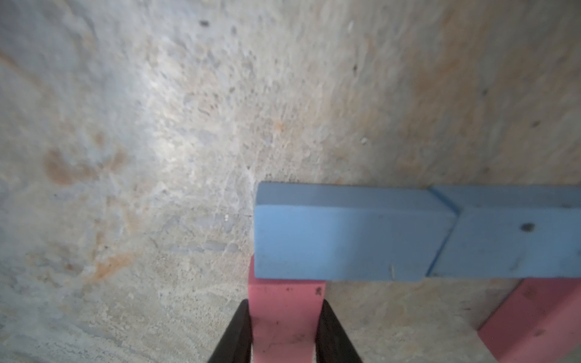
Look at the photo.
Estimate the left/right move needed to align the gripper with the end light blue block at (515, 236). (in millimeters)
73 mm right

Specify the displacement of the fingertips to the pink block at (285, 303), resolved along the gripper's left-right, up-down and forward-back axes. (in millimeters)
1 mm right; 19 mm up; 12 mm back

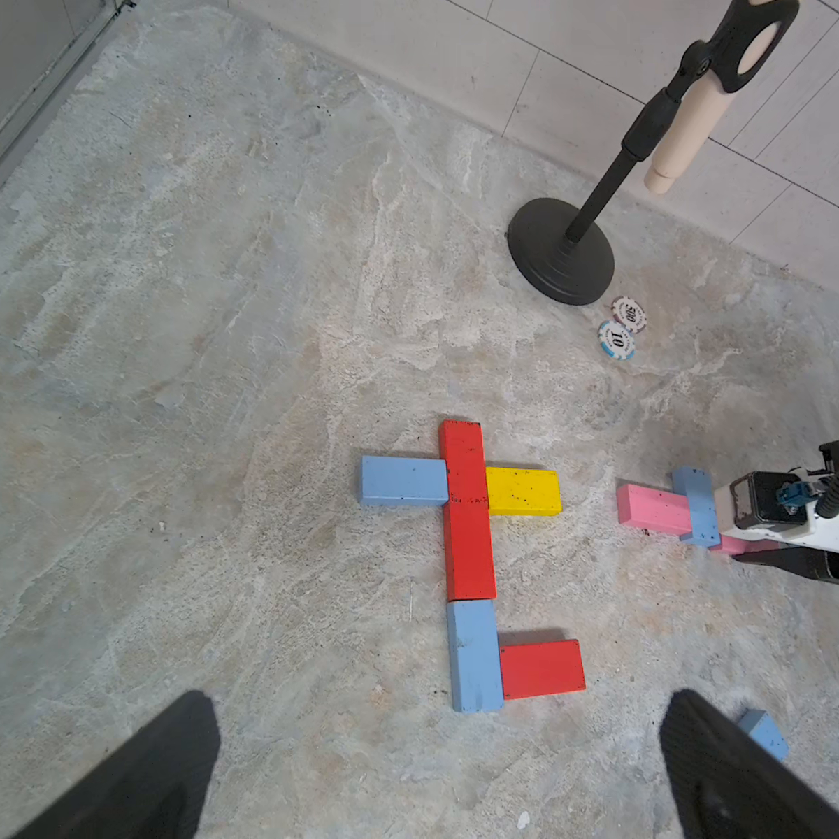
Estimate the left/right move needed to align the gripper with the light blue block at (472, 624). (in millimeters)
19 mm right

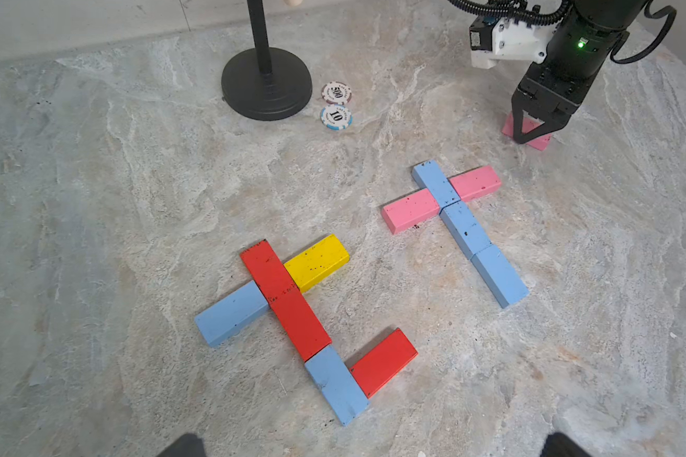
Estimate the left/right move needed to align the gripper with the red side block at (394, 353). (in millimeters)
18 mm right

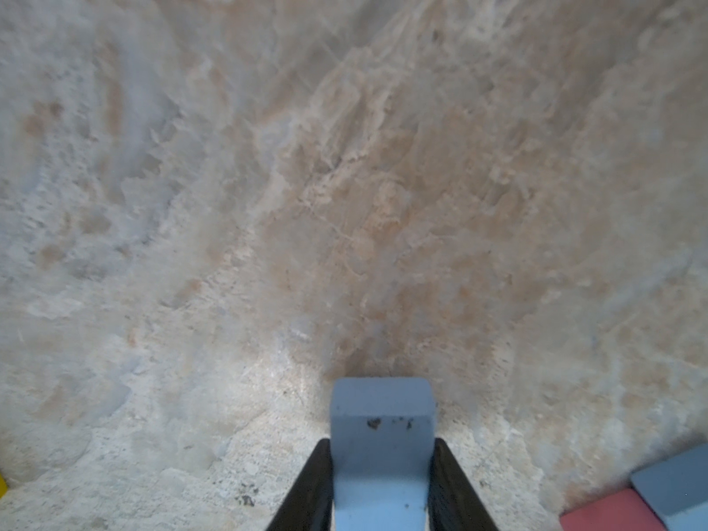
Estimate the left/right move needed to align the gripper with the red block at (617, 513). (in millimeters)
84 mm right

